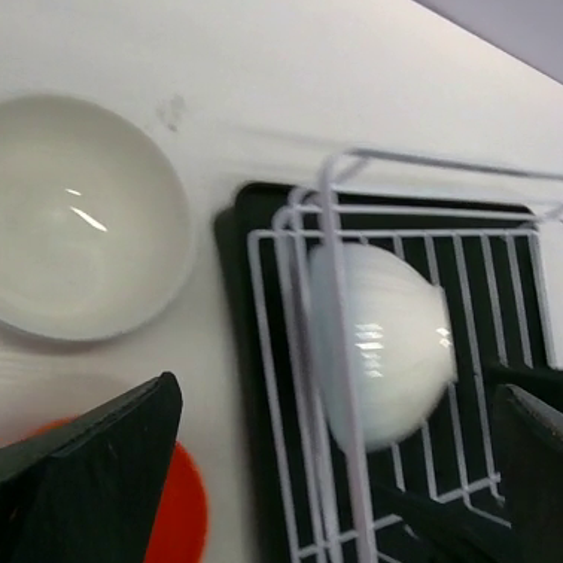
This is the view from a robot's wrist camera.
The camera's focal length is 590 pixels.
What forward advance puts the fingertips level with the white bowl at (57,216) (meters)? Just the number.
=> 0.165
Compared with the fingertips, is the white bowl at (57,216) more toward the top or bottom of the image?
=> top
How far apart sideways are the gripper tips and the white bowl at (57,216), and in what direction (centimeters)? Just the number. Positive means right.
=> -16.1
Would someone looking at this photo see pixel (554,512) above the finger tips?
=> no
